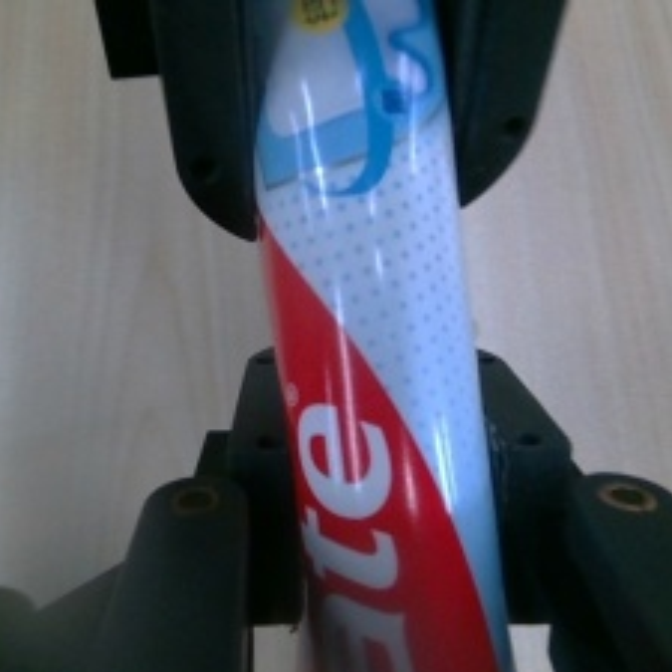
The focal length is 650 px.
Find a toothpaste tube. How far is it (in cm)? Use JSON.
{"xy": [404, 634], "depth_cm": 5.2}
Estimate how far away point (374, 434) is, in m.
0.05
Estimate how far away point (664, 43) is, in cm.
19.1
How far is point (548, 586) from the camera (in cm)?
7.3
